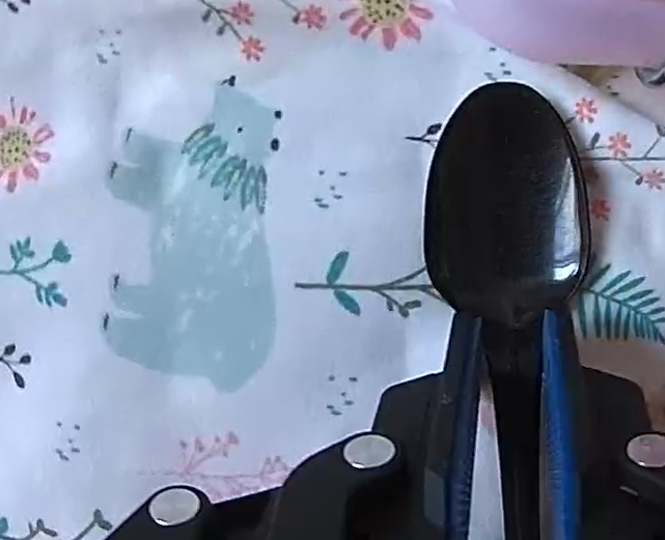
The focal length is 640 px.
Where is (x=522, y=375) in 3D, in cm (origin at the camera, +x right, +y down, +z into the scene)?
(3.8, 2.2, 12.5)

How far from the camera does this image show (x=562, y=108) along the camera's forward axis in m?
0.13

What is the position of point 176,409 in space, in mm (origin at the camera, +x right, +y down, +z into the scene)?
(-34, 30, 131)

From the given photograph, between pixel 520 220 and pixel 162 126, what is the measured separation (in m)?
0.08

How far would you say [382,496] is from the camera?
0.08 meters

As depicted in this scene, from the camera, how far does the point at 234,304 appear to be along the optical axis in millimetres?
132

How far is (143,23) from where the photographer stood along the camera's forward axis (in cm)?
13.3

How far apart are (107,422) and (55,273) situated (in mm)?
33

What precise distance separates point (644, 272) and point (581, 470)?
0.07m

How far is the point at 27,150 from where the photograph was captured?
0.13m

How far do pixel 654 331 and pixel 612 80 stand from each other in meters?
0.06

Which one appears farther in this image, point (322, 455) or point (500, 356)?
point (500, 356)

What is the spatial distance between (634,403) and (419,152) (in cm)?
7.0

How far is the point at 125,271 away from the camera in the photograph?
5.21 inches

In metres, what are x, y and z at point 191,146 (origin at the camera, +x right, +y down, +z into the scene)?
(-0.031, -0.025, 0.134)

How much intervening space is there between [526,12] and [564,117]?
0.03 m

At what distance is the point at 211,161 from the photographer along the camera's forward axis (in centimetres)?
13.4

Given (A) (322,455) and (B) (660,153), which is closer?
(A) (322,455)

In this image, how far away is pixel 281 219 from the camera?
133 millimetres

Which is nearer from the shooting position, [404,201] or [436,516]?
[436,516]

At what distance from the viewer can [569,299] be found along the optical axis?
126 mm
